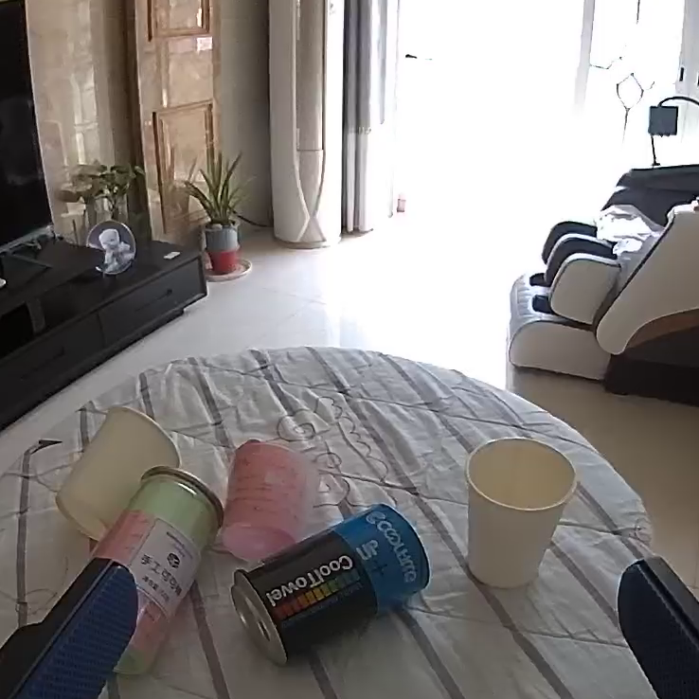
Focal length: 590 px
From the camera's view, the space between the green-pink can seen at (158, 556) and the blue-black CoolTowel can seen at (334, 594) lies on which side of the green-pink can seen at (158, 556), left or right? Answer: right
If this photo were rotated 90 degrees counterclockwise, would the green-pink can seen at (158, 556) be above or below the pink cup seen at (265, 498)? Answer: below
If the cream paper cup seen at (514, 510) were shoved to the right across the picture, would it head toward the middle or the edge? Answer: the edge
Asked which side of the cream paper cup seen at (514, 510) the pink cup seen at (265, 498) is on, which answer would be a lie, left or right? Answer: right
